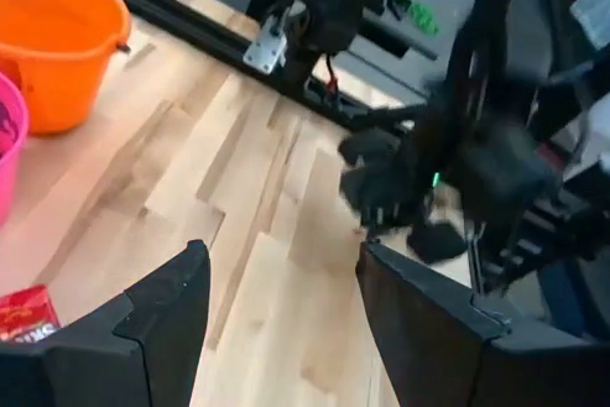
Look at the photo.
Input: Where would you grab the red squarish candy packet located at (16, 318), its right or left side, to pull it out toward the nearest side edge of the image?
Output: left
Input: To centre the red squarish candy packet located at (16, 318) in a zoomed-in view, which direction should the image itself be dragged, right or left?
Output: right
